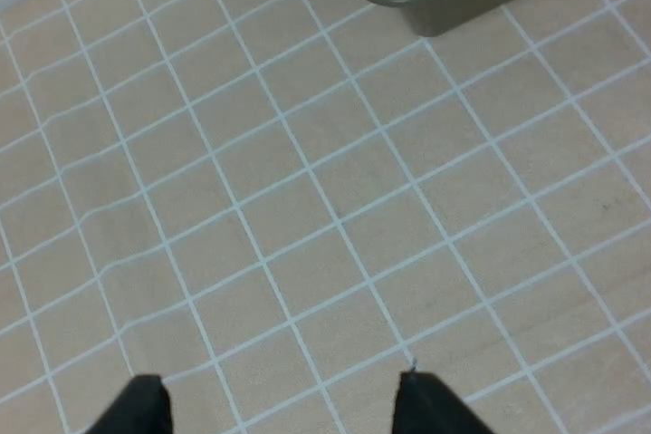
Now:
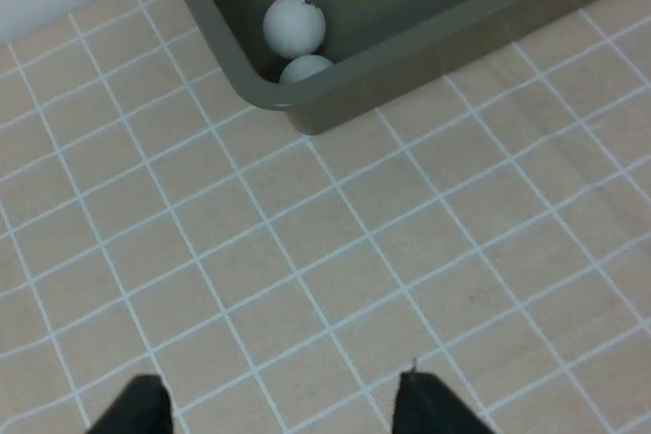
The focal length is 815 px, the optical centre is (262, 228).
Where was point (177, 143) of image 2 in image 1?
[288, 48]
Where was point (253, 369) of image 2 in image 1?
[368, 279]
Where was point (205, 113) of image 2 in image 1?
[316, 16]
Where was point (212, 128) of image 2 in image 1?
[323, 32]
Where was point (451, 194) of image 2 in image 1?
[584, 97]
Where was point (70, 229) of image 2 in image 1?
[180, 138]
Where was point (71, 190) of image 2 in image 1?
[180, 99]
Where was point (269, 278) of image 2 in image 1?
[384, 187]
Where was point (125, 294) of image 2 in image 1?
[236, 204]
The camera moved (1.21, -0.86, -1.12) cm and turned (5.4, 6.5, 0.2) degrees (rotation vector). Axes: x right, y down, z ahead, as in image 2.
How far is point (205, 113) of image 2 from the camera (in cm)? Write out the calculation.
In image 1: (316, 16)
Lens distortion: small
Corrected for the turn = (316, 16) rotated by (-5.4, -6.5, -0.2) degrees = (223, 97)
Shift in x = 223 - 205 = 18 px
Pixels from centre = 223 - 262 = -39 px
Depth = (focal length * move right - pixels from centre * move ahead) / shift = (815 * 1.21 - (-39) * (-1.12)) / 18 = (986.15 - 43.68) / 18 = 942.47 / 18 = 52.4 cm
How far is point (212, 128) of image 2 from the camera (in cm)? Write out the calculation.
In image 1: (323, 32)
Lens distortion: small
Corrected for the turn = (323, 32) rotated by (-5.4, -6.5, -0.2) degrees = (230, 112)
Shift in x = 230 - 212 = 18 px
Pixels from centre = 230 - 262 = -32 px
Depth = (focal length * move right - pixels from centre * move ahead) / shift = (815 * 1.21 - (-32) * (-1.12)) / 18 = (986.15 - 35.84) / 18 = 950.31 / 18 = 52.8 cm
